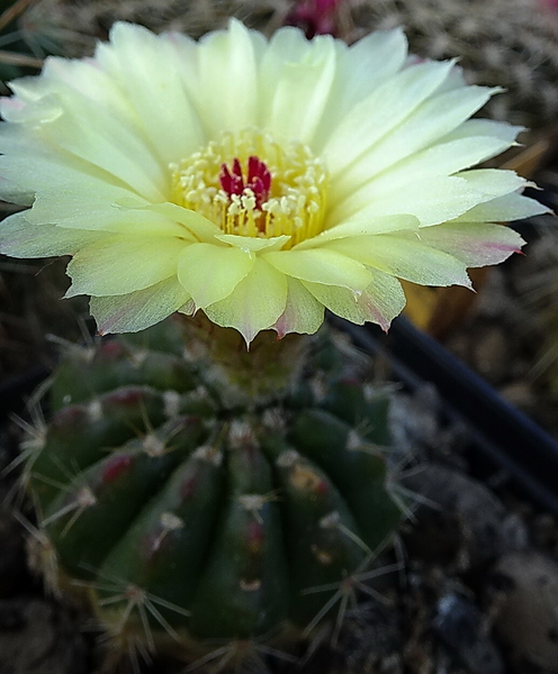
In the real scene, the green cactus body at (208, 495) and the pale yellow petal at (412, 136) are separated by 0.05 meters, point to point.
The camera is separated from the pale yellow petal at (412, 136) by 0.12 meters.
The distance between the lens and the red stigma at (250, 181) is 0.12 meters.
The distance of the red stigma at (250, 181) from point (109, 481) is about 0.04 meters.
The flower center at (254, 187) is at a depth of 0.12 meters.
